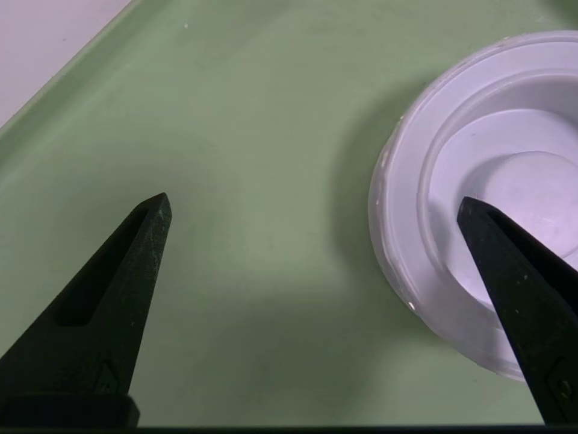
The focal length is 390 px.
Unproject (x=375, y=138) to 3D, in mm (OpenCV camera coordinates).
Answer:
(35, -32, 158)

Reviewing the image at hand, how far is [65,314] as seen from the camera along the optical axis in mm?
77

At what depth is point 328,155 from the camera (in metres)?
0.160

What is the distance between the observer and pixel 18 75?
179 mm

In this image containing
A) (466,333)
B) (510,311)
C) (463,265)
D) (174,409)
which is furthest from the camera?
(174,409)

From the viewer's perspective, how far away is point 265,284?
159 millimetres

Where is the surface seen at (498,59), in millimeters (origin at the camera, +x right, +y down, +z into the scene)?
(66, -49, 122)

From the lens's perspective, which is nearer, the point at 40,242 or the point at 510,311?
the point at 510,311

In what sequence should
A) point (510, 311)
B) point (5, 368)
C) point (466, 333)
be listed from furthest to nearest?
1. point (466, 333)
2. point (510, 311)
3. point (5, 368)

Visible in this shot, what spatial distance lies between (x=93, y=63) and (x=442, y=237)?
161mm

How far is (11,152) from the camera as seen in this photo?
0.171 meters

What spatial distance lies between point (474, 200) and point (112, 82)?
0.508 ft

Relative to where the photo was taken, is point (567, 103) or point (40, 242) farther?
point (40, 242)

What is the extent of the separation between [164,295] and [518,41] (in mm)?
157

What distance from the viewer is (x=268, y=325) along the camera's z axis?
6.21 inches

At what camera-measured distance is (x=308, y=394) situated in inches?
6.08

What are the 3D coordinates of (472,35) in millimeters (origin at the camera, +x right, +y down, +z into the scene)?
(74, -73, 157)

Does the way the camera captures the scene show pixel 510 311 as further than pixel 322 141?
No

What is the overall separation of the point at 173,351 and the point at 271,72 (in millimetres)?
125

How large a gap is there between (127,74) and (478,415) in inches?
7.92

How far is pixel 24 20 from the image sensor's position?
0.182 m

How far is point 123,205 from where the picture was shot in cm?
16.7

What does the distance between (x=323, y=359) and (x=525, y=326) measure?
3.28 inches
